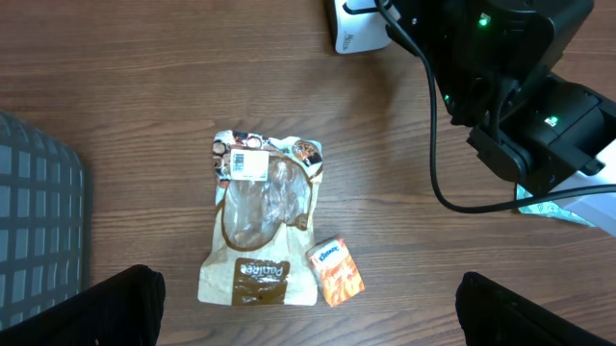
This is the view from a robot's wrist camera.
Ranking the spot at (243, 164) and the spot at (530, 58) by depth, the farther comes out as the spot at (243, 164).
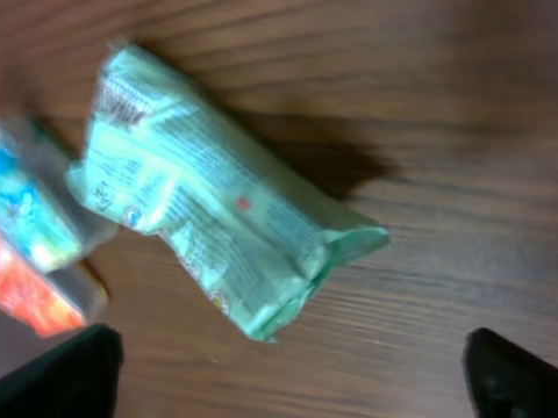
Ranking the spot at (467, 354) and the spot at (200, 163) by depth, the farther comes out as the spot at (200, 163).
